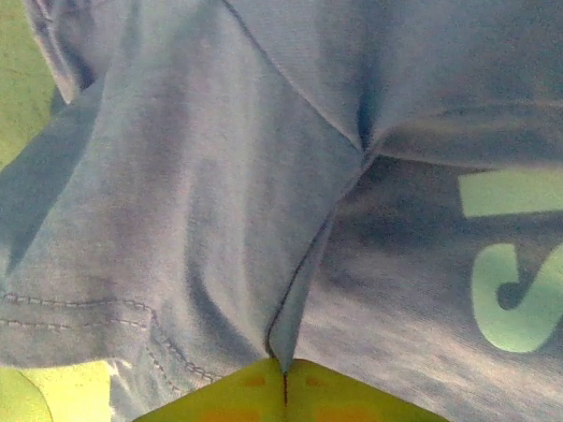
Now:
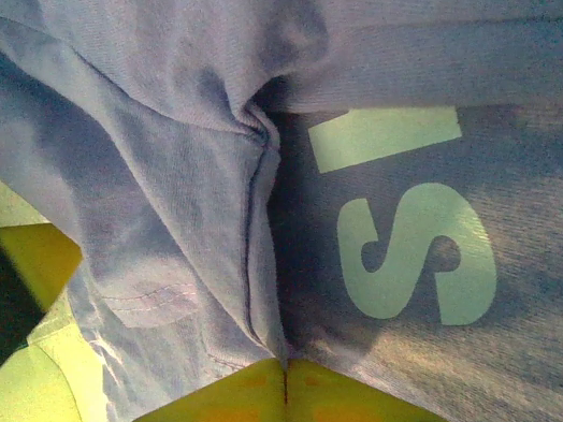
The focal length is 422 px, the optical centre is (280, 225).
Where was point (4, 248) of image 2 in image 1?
moved
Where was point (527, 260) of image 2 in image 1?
out of view
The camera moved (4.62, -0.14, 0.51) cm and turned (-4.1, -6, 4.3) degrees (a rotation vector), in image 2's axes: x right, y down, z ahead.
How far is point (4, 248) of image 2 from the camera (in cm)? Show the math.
In image 1: it moved, so can't triangulate
Depth ≈ 14.4 cm
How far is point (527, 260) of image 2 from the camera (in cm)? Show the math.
In image 1: out of view, so can't triangulate
Depth ≈ 6.7 cm
